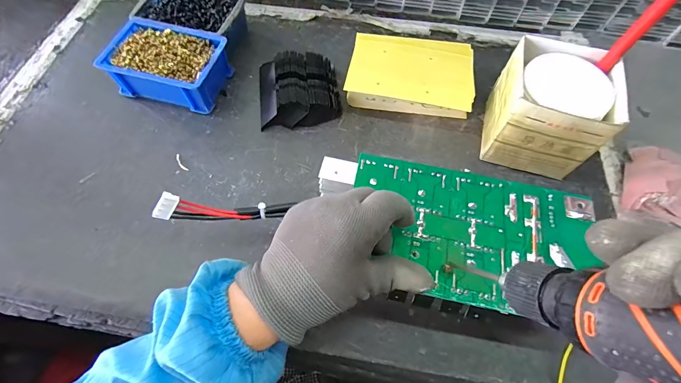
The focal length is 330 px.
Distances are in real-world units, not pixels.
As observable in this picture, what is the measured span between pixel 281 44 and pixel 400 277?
0.448 metres

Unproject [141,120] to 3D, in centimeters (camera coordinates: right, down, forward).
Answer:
(-27.8, -9.9, 45.9)

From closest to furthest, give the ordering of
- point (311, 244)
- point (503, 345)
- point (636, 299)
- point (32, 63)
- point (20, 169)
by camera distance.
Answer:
point (636, 299) → point (311, 244) → point (503, 345) → point (20, 169) → point (32, 63)

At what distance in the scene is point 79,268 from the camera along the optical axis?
0.359 meters

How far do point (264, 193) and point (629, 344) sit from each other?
0.359 m

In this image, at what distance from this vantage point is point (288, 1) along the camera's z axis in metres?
0.600

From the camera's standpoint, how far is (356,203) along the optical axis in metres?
0.239

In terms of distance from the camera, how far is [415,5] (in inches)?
22.73

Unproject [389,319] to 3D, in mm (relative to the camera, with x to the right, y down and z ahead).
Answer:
(51, 133, 342)

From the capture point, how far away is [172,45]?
453 mm

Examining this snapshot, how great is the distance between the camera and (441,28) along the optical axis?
22.46 inches

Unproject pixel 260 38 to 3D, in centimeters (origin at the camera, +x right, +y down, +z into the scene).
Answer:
(-13.3, -25.4, 54.7)

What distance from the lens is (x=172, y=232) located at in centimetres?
38.2

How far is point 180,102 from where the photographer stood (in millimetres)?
459

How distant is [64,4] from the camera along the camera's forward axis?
0.622 metres

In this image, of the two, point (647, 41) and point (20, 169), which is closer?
point (20, 169)

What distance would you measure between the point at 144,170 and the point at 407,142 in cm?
34.2

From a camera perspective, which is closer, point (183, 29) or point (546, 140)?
point (546, 140)

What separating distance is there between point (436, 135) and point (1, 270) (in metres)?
0.539

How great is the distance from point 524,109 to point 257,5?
489 mm

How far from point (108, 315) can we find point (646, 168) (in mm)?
652

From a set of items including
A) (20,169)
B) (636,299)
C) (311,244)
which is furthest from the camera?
(20,169)

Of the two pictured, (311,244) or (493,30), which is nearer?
(311,244)
